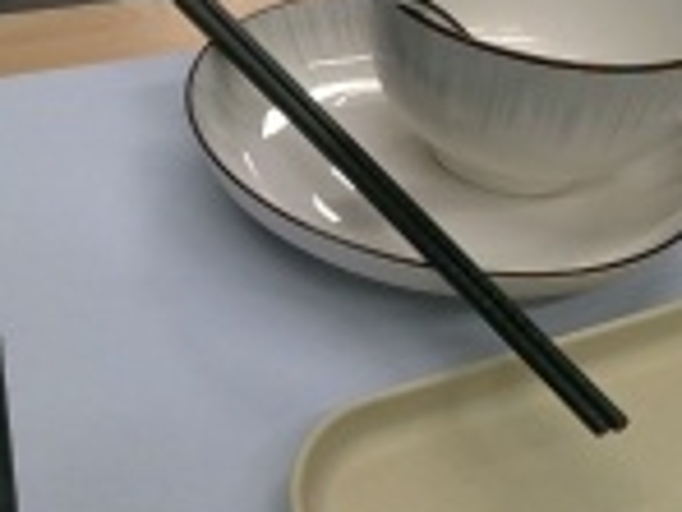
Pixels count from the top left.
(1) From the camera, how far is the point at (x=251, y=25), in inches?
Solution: 15.0 in
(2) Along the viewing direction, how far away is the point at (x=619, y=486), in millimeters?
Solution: 259 mm
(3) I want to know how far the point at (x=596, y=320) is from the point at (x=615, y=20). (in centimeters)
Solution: 12.1 cm
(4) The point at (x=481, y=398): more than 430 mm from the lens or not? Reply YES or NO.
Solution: NO
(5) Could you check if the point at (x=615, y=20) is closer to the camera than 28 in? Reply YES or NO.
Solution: YES
